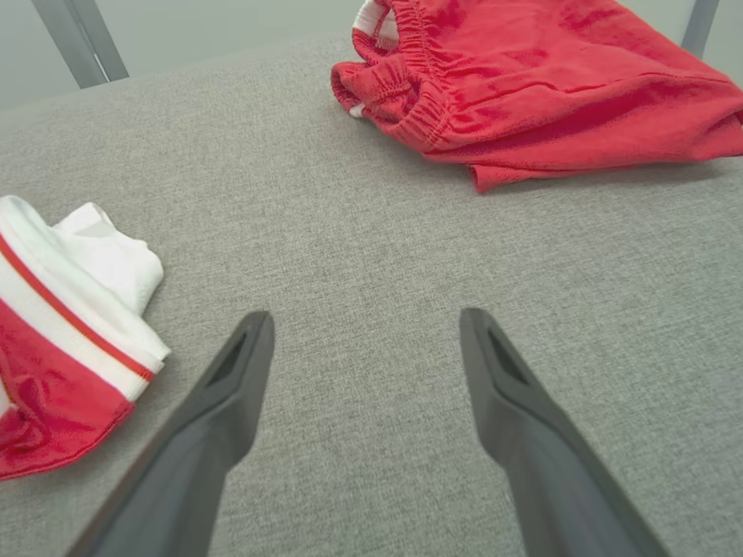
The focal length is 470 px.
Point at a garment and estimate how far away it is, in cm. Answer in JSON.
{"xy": [516, 78], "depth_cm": 21.7}
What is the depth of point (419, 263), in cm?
20.1
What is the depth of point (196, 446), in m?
0.075
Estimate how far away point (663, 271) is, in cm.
18.9
